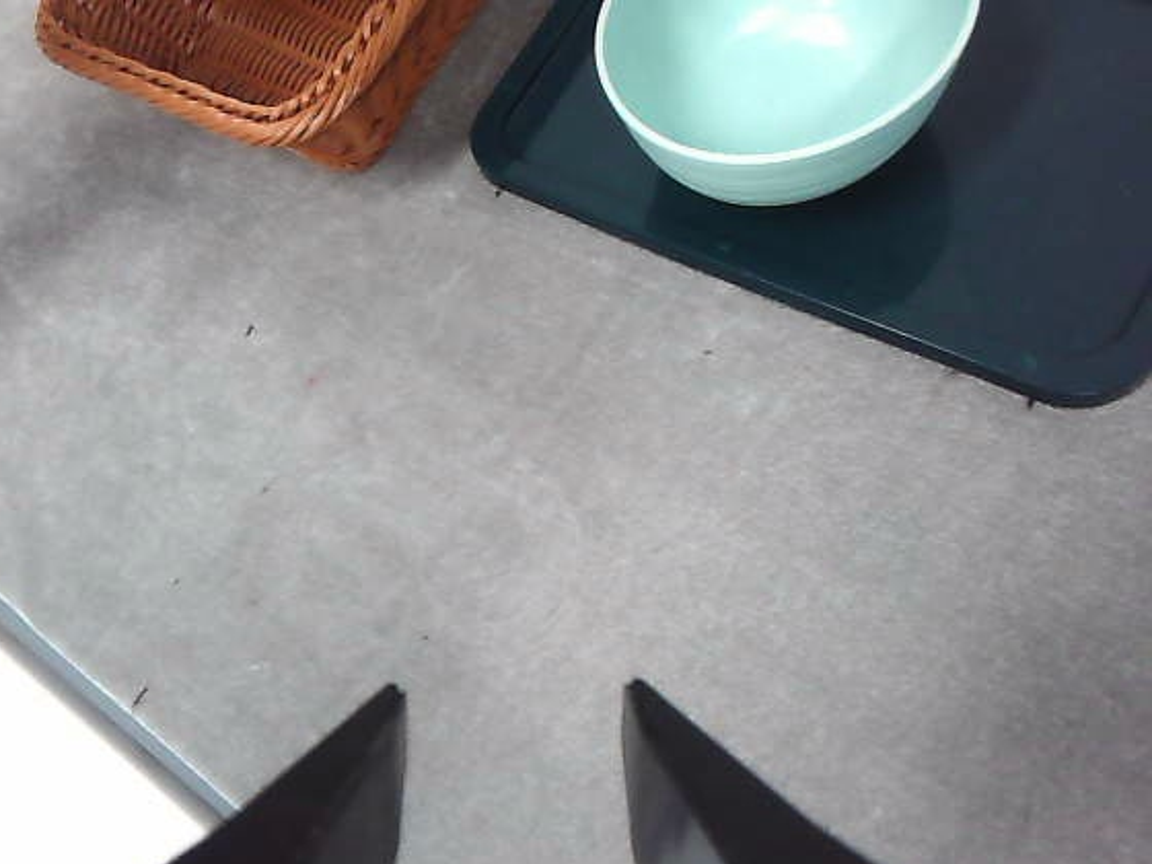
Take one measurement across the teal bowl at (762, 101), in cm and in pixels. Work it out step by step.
Real span ≈ 9.9 cm
Edges: (612, 102), (934, 102)
Span in the image = 934 - 612 = 322 px
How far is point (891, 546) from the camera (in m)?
0.292
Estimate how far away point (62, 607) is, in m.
0.384
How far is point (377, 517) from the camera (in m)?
0.352
